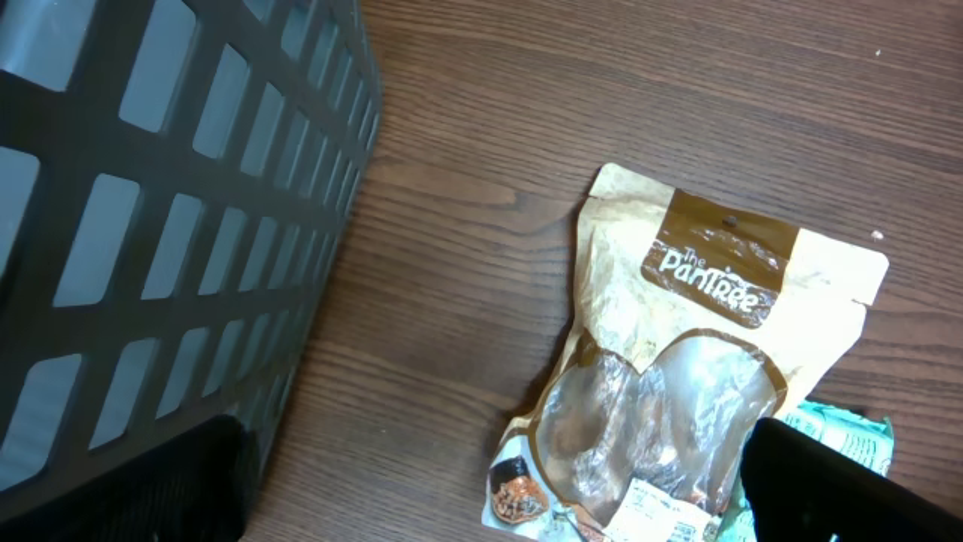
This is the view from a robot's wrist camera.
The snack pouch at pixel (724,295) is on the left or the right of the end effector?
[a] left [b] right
b
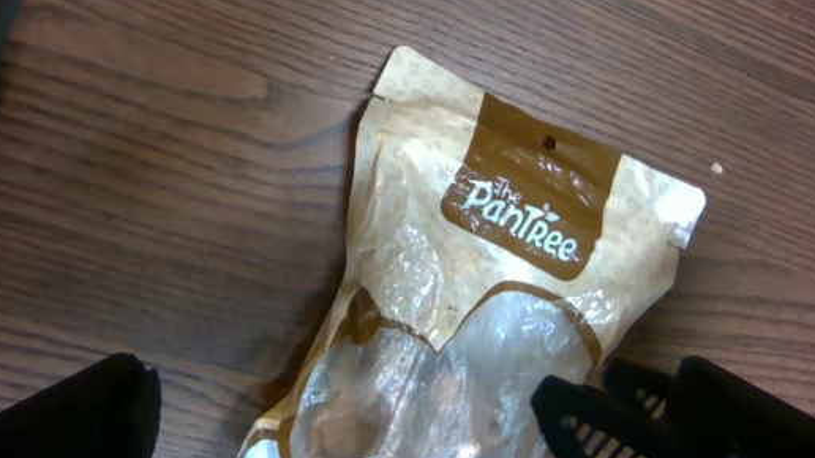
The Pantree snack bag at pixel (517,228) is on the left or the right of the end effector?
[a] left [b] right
b
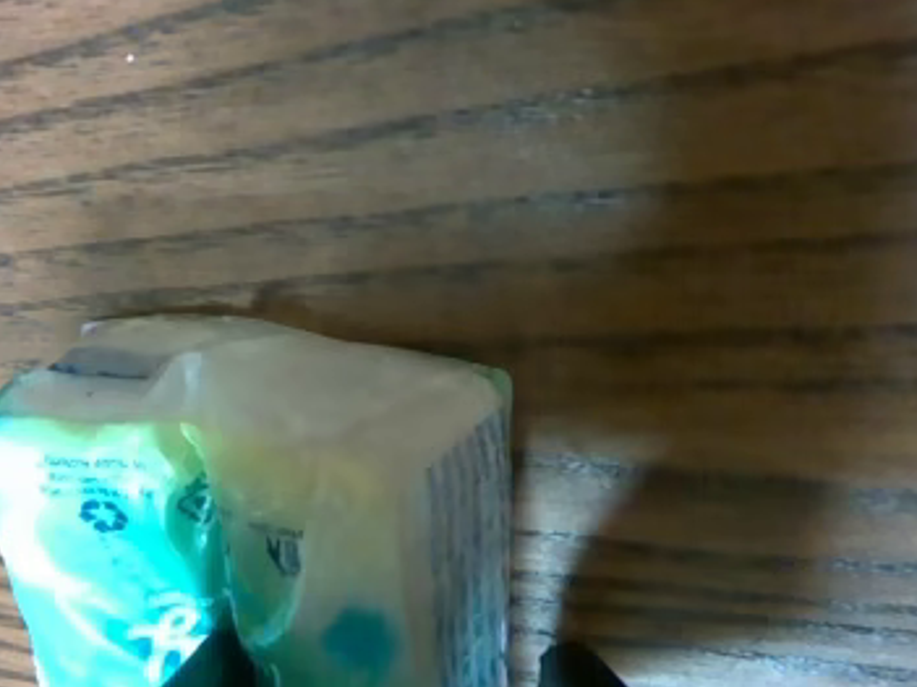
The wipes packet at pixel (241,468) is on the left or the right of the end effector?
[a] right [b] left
b
